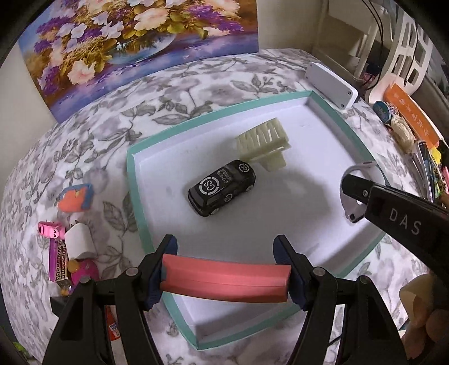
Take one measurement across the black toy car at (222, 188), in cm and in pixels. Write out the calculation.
Actual size ≈ 3.3 cm
Opposite edges: (212, 172), (230, 200)
Apparent size = √((230 − 212)² + (200 − 172)²) = 33 px
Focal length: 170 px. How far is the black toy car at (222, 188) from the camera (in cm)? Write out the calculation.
Distance from the camera = focal length × actual size ÷ apparent size = 170 × 3.3 ÷ 33 = 17.0 cm
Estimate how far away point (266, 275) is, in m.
0.07
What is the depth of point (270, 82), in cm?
26.4
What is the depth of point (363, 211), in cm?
11.0
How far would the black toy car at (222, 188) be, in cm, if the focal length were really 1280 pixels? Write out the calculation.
Distance from the camera = focal length × actual size ÷ apparent size = 1280 × 3.3 ÷ 33 = 128.0 cm
